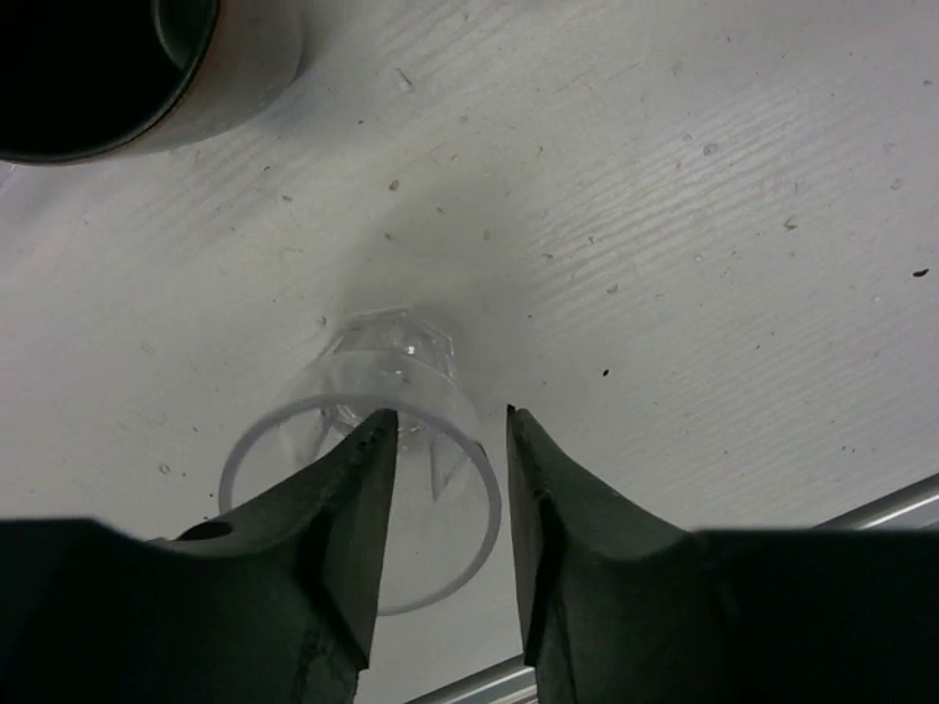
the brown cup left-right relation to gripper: left
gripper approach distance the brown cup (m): 0.035
